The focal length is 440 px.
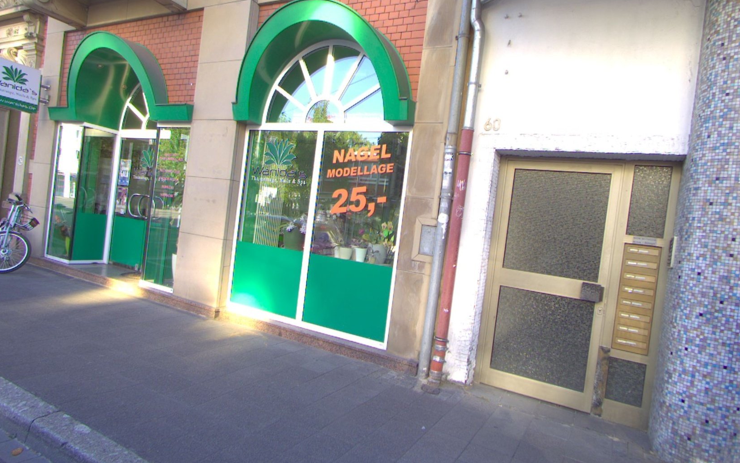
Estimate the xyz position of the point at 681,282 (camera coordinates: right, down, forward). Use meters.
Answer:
(2.50, 0.39, 3.53)

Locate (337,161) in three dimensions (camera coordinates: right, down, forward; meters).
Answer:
(-0.37, -0.76, 5.02)

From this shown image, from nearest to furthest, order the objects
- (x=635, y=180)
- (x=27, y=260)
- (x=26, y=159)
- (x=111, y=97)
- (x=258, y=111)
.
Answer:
(x=635, y=180) → (x=258, y=111) → (x=27, y=260) → (x=111, y=97) → (x=26, y=159)

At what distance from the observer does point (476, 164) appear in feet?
14.1

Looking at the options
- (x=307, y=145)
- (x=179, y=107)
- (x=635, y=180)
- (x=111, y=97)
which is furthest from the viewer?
(x=307, y=145)

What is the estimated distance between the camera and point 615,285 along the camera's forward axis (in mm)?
3882

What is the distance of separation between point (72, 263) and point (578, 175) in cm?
765

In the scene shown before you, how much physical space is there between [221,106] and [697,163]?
5057 millimetres

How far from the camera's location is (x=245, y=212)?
5.78 m

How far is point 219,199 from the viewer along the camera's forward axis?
5.63 meters

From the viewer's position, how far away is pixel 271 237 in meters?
6.16

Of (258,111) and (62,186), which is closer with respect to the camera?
(258,111)

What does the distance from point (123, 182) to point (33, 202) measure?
163 centimetres

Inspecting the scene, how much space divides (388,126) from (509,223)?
1584mm

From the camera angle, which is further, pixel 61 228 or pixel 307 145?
pixel 307 145

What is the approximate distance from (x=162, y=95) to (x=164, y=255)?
217cm

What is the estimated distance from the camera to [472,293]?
4233 millimetres

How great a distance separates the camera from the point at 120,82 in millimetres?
7409

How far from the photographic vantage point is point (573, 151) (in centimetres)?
388

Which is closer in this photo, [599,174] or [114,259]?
[599,174]

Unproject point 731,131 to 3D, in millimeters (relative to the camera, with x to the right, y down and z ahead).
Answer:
(2476, -660, 3024)

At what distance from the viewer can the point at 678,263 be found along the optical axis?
3396mm

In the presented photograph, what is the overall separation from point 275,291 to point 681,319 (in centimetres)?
400
